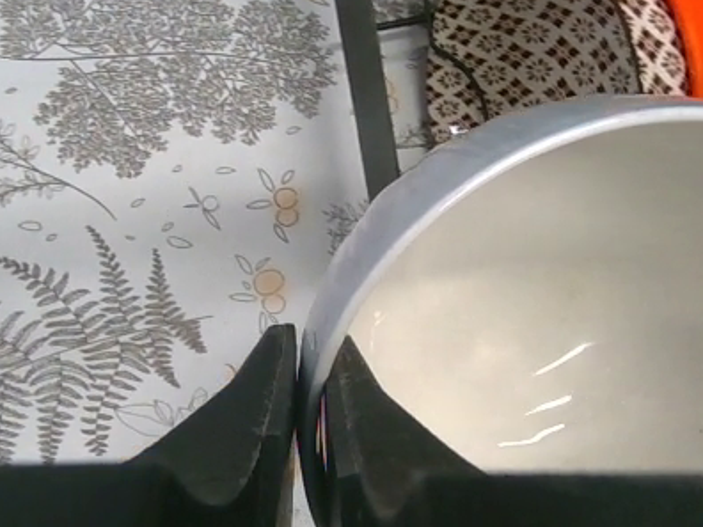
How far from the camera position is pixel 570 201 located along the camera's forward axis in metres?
0.158

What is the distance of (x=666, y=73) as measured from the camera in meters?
0.191

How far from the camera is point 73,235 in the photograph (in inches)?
10.94

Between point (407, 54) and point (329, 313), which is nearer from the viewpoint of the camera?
point (329, 313)

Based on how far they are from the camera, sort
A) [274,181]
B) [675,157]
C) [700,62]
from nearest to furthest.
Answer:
1. [675,157]
2. [700,62]
3. [274,181]

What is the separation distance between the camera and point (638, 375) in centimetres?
17.6

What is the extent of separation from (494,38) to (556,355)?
0.130m

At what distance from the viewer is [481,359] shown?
0.584ft

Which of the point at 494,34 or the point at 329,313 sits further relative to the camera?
the point at 494,34

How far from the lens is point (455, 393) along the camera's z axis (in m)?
0.177

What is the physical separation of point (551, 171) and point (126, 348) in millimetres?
204

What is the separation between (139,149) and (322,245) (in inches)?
3.36

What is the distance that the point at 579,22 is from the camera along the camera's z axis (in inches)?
7.98

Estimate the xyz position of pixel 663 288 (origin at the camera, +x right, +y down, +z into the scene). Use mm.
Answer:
(74, 6, 168)

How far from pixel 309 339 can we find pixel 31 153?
19.6 centimetres

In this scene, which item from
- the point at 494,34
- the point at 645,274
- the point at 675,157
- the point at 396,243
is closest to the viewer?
the point at 396,243

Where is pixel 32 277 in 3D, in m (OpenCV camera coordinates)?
(-0.130, 0.006, 0.277)

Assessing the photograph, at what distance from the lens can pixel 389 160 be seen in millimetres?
231

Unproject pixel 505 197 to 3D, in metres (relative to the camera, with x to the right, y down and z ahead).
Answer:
(0.034, -0.015, 0.157)

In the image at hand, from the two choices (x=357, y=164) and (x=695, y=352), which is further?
(x=357, y=164)

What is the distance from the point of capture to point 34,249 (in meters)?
0.276

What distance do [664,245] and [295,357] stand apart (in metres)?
0.090

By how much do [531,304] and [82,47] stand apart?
199 millimetres
